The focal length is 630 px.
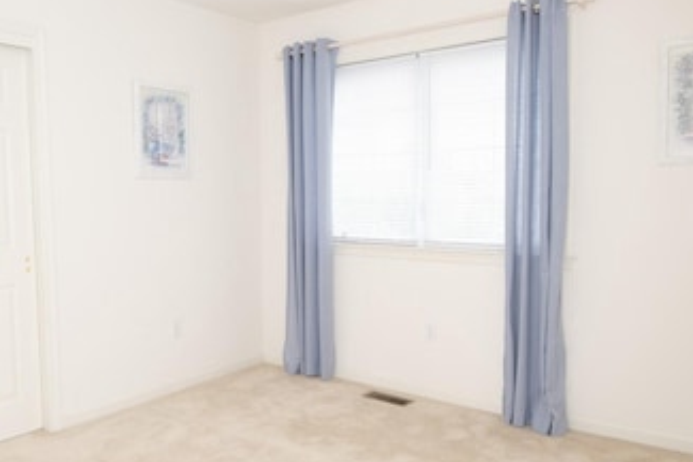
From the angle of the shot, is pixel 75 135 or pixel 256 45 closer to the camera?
pixel 75 135

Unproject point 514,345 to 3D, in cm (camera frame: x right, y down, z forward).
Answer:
(92, 66, 379)

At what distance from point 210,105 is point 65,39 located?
3.94ft

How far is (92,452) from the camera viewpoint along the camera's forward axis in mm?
3119

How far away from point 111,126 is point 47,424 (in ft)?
5.90

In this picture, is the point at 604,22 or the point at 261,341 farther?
the point at 261,341

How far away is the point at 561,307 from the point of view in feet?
12.2

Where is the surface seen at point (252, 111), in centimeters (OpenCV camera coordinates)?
(-74, -91, 482)

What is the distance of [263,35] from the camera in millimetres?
4840

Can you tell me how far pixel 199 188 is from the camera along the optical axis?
170 inches

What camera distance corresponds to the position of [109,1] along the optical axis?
12.0 feet

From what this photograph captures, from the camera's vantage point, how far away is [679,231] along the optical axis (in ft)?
11.4

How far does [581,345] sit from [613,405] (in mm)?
344

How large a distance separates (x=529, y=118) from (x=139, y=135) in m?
2.27

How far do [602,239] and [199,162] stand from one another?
8.21 feet

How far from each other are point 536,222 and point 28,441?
9.95ft

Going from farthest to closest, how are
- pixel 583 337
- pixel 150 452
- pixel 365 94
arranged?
pixel 365 94 → pixel 583 337 → pixel 150 452

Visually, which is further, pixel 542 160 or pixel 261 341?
pixel 261 341

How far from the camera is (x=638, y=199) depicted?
11.7 feet

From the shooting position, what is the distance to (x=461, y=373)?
4.10m

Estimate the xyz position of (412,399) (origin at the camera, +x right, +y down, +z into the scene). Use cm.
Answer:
(40, 110, 421)

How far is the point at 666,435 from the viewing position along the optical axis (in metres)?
3.55

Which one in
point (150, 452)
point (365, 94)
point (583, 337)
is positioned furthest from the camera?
point (365, 94)
